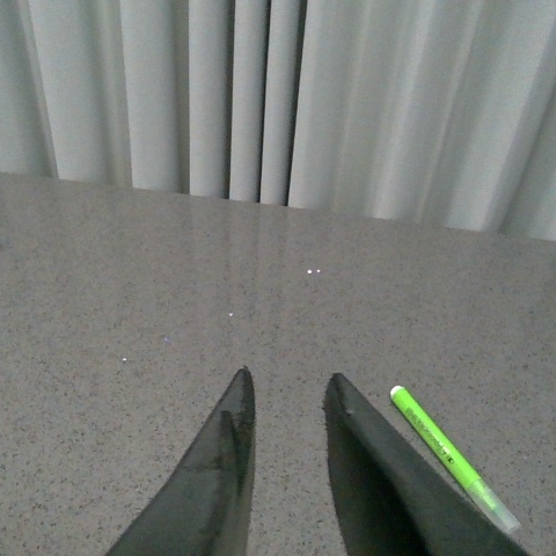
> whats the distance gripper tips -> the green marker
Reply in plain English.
The gap is 301 millimeters.
